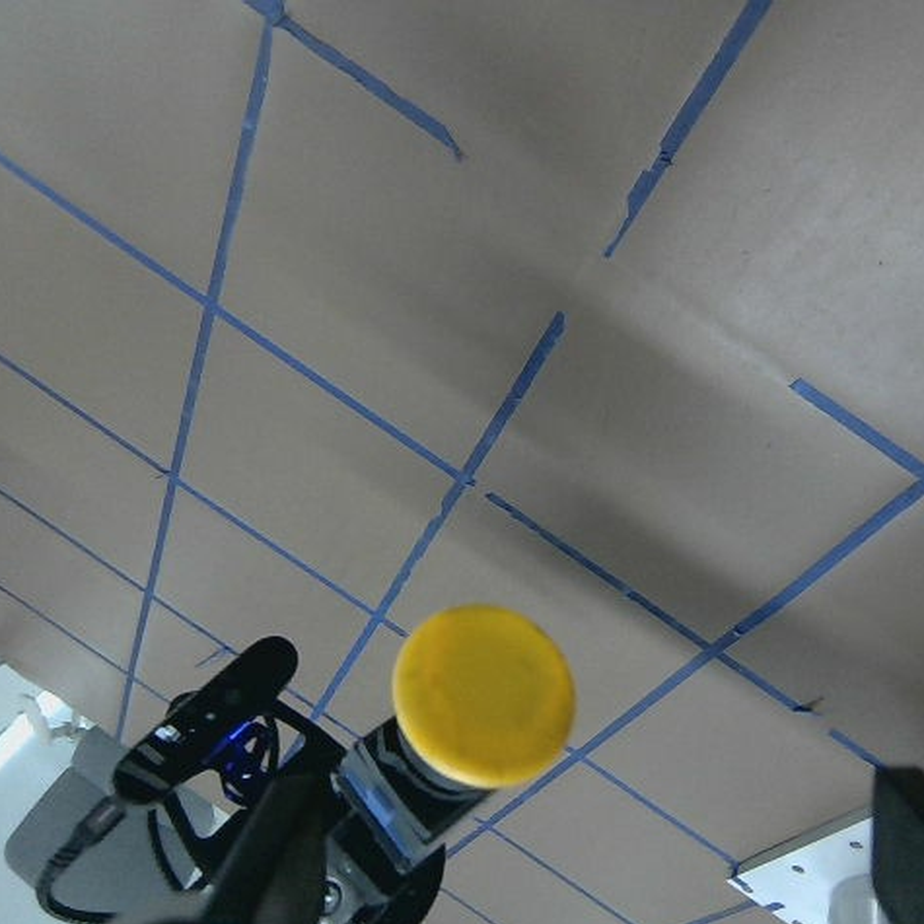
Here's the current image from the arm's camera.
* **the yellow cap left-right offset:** 2.4cm to the left.
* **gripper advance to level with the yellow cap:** 10.7cm.
